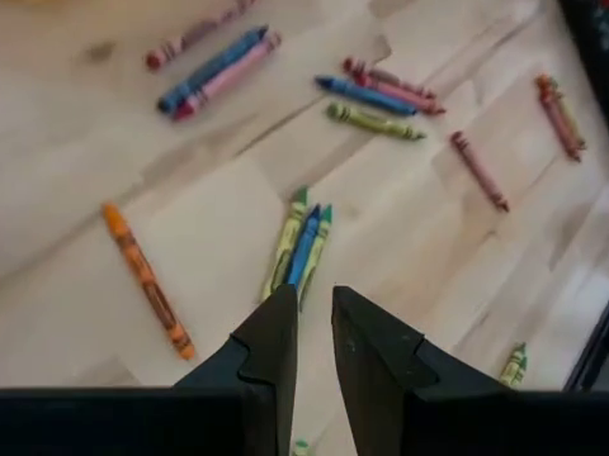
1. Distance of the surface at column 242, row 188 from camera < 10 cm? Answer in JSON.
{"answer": false}
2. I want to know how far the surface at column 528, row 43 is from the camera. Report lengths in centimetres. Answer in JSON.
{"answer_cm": 43.4}
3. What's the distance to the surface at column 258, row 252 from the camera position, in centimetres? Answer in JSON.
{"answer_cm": 24.7}
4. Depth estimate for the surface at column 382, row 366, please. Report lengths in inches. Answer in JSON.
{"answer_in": 2.8}
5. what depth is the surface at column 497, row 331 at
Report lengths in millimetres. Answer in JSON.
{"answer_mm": 369}
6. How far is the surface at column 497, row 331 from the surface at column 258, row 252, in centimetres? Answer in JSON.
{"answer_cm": 24.4}
